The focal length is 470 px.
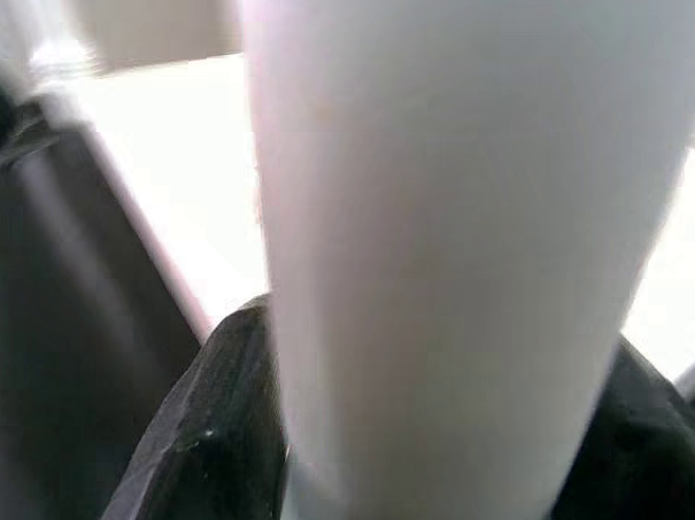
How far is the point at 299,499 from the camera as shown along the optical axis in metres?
0.069

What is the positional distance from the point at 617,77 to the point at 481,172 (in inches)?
0.57

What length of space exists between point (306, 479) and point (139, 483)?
0.072ft

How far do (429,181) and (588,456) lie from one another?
4.2 cm

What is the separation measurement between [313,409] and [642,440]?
0.041 meters

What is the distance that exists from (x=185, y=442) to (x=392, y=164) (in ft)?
0.135

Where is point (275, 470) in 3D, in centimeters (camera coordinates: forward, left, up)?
(6.7, 1.0, -3.0)

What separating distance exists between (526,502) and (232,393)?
0.133 ft

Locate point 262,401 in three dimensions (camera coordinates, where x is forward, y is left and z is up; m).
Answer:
(0.063, 0.011, -0.019)

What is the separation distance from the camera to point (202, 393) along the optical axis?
0.203ft

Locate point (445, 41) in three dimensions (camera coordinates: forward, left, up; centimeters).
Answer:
(4.1, -0.9, 1.9)

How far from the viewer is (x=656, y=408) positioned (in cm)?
5.7

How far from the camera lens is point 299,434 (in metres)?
0.065

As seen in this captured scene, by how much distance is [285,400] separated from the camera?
0.066m

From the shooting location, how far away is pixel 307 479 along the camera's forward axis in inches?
2.60

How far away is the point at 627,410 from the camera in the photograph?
57 millimetres

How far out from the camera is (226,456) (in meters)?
0.058

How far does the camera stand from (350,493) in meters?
0.061
